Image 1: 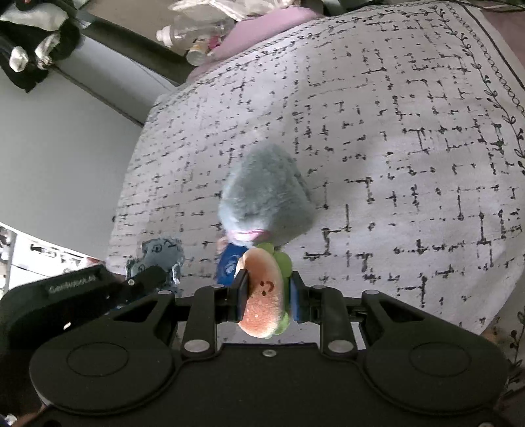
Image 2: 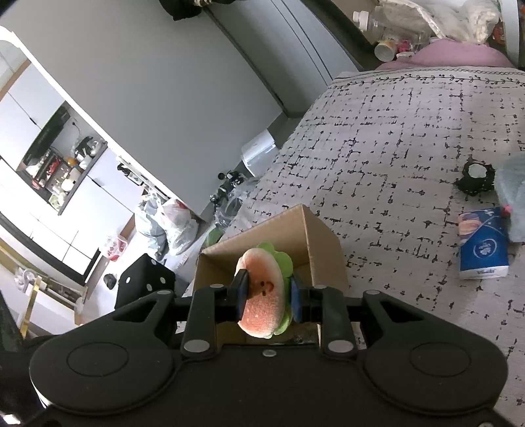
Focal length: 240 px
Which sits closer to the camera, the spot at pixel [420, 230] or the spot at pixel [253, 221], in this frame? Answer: the spot at pixel [420, 230]
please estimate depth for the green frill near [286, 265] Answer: roughly 5.3 inches
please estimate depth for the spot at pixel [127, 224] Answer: roughly 87.0 inches
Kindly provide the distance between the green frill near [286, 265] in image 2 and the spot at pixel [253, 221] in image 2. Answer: roughly 11.3 inches
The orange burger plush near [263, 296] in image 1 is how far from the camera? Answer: roughly 4.9 inches
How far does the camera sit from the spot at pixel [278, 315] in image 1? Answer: roughly 4.7 inches
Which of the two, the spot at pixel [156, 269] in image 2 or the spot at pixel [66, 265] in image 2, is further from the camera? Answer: the spot at pixel [66, 265] in image 2
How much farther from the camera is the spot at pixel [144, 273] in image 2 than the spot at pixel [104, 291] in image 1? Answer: 38.1 inches
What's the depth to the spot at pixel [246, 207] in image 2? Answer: roughly 17.8 inches
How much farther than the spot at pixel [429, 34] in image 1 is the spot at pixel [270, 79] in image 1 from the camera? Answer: roughly 5.1 inches
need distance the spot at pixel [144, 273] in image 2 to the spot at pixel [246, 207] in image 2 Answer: roughly 35.7 inches
